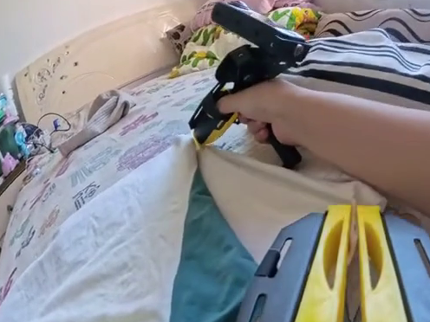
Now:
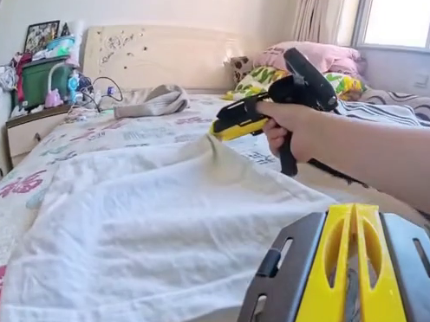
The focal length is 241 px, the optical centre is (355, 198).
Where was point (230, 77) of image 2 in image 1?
[171, 51]
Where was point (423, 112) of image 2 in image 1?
[392, 26]
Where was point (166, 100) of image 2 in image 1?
[107, 110]
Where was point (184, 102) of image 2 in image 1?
[126, 104]
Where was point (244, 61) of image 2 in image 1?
[181, 30]
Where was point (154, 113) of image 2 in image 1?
[99, 131]
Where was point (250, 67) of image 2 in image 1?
[189, 32]
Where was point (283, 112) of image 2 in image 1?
moved
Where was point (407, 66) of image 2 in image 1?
out of view
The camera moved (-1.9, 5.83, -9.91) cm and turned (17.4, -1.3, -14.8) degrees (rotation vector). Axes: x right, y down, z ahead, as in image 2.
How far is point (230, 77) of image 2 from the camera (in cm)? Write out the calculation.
Same point in image 1: (171, 51)
Lens distortion: too large to triangulate
Depth ~ 220.3 cm
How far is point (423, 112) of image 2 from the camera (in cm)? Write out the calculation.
Same point in image 1: (392, 26)
Lens distortion: too large to triangulate
Depth ~ 143.0 cm
